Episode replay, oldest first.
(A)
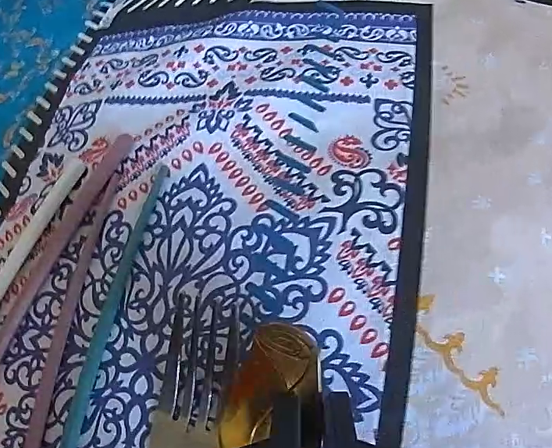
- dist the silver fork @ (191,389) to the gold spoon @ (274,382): 3.8cm
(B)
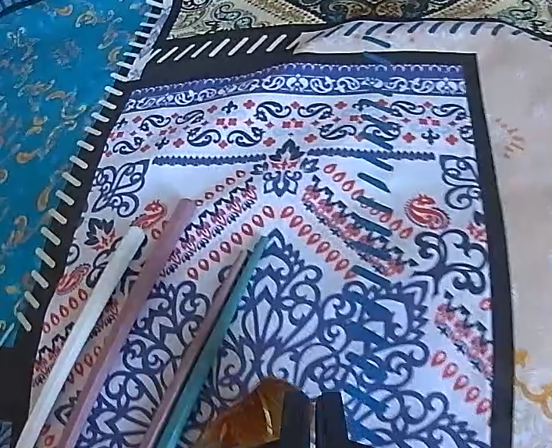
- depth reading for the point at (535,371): 12.8cm
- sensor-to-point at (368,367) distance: 14.2cm
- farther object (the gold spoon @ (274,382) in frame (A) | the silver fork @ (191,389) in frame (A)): the silver fork
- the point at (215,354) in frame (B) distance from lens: 15.5cm
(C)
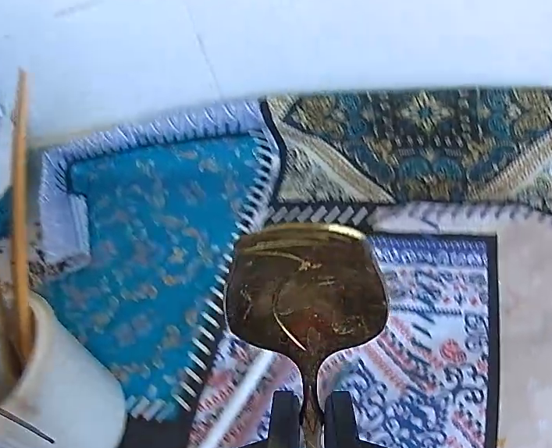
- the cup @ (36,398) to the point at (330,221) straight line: 22.9cm
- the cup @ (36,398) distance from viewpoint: 20.5cm
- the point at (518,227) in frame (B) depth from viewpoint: 15.4cm
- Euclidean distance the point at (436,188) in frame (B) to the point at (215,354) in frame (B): 9.9cm
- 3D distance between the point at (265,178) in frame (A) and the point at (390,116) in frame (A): 5.1cm
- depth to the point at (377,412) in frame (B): 13.4cm
